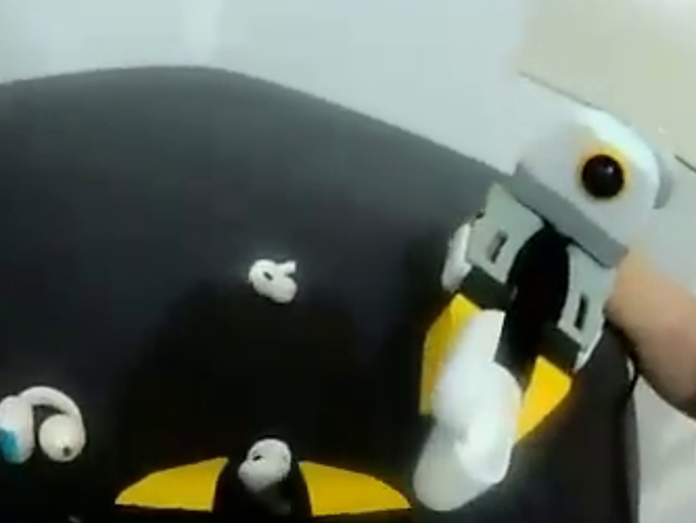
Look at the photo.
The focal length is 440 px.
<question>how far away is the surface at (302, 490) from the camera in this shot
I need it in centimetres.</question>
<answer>Roughly 9.6 cm</answer>
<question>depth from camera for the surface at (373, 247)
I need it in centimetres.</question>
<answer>Roughly 27.7 cm</answer>
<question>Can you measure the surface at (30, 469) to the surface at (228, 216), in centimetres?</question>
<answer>Roughly 18.8 cm</answer>
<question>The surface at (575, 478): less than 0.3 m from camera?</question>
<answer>Yes</answer>
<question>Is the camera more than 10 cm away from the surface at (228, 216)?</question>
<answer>Yes</answer>
